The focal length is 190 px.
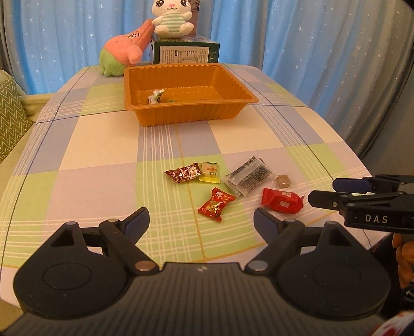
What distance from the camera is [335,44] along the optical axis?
70.3 centimetres

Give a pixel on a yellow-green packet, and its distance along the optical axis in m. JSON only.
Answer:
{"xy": [210, 171], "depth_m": 0.294}

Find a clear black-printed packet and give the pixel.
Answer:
(248, 176)

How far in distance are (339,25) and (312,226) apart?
1.049 metres

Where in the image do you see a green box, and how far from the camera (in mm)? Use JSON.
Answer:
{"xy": [186, 53], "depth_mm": 512}

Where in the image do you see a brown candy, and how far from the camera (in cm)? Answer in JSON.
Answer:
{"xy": [282, 180], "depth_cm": 29.9}

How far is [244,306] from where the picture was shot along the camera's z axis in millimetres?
42

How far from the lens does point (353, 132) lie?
97.5 centimetres

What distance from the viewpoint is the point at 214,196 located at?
254 mm

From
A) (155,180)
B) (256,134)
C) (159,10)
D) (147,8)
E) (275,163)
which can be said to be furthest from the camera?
(147,8)

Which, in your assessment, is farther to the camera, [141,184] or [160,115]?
[160,115]

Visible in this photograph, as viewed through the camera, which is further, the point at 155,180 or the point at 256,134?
the point at 256,134

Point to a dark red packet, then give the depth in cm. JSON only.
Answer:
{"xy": [182, 174], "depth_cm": 27.7}

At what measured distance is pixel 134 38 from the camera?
0.529 meters

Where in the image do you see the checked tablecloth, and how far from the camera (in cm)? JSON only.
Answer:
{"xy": [103, 144], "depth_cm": 32.3}

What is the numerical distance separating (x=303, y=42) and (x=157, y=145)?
35.13 inches

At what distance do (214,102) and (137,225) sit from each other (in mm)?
293

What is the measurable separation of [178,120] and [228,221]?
0.229 metres

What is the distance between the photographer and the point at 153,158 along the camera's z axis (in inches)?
12.40

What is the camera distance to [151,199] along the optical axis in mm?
258

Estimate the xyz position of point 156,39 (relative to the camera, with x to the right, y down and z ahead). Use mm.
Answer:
(-144, -395, 515)

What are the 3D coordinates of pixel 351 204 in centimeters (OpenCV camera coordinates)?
(12.7, 3.5, 12.7)

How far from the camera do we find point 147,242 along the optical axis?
0.700ft
